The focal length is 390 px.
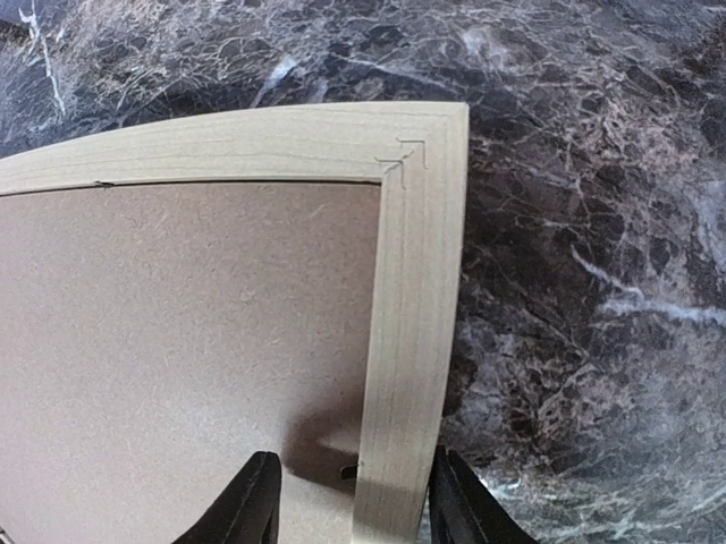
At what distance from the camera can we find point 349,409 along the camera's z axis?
102 mm

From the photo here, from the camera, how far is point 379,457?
8.7 cm

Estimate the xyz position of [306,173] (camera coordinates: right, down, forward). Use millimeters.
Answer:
(-11, -23, 89)

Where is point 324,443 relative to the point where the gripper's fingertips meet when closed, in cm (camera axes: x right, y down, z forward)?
(-0.8, -0.3, 1.0)

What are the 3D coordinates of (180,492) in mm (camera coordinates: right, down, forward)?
(-63, 81, 117)

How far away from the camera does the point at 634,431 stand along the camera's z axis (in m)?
0.089

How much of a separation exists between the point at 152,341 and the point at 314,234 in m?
0.067

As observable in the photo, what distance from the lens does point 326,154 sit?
3.43 inches

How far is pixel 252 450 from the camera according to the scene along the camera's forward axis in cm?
10.9

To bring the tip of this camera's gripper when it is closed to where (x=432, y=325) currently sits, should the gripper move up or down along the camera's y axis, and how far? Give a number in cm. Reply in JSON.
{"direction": "up", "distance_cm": 4.0}

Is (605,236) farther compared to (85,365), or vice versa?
(85,365)

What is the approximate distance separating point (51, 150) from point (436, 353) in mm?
150

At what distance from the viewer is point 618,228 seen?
89 mm

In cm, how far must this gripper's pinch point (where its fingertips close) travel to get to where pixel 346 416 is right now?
1.5

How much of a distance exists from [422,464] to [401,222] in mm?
57

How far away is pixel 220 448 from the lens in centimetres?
11.1

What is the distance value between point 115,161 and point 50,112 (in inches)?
4.56

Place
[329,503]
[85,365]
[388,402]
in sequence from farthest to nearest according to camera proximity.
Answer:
1. [85,365]
2. [329,503]
3. [388,402]

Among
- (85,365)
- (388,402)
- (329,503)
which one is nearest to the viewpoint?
(388,402)

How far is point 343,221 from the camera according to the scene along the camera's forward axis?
99 mm

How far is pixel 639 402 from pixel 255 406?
0.377 feet

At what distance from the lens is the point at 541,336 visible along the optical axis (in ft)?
0.319

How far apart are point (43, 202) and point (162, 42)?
0.085 metres

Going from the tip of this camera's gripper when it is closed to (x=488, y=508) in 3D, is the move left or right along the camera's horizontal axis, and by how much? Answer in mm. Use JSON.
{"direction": "right", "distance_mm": 27}

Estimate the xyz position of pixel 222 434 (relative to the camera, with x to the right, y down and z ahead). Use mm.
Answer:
(-41, 51, 111)

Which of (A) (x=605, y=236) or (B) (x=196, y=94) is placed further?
(B) (x=196, y=94)
